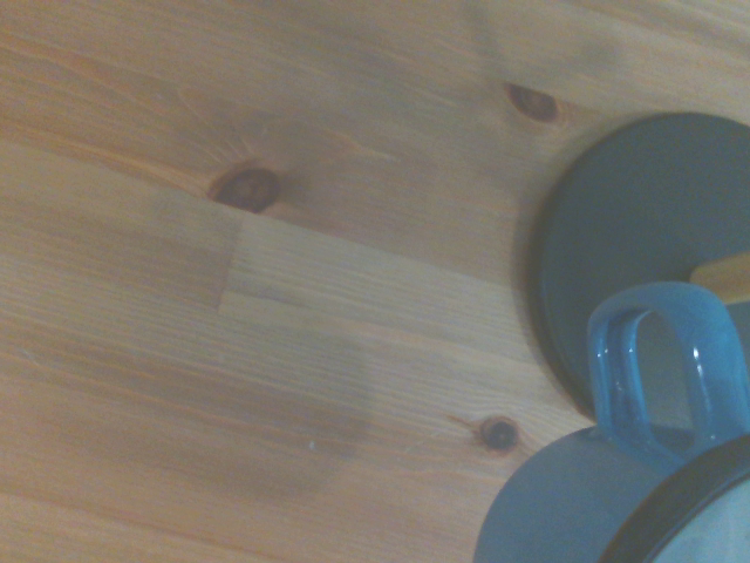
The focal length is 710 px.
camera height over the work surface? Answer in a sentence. The camera is at 31.4 cm.
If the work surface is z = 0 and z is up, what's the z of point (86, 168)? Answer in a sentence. Its height is 0.0 cm.
